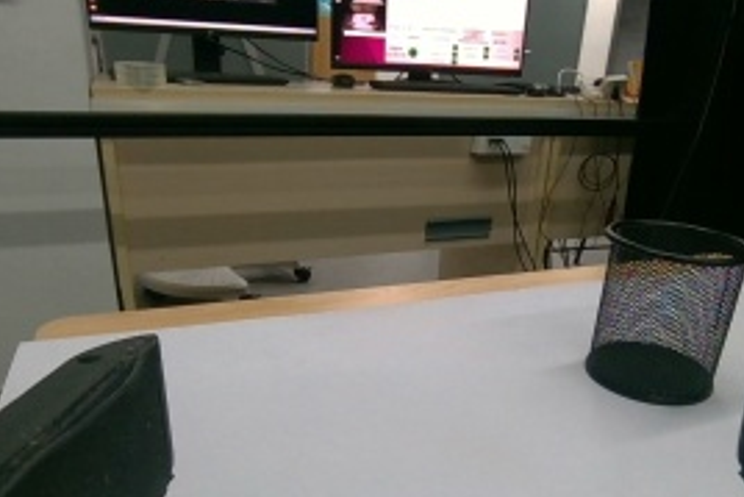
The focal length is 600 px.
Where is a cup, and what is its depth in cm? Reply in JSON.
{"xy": [675, 267], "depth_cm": 34.6}
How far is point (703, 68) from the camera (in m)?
1.26
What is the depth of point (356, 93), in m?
1.49
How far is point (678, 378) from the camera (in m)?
0.37
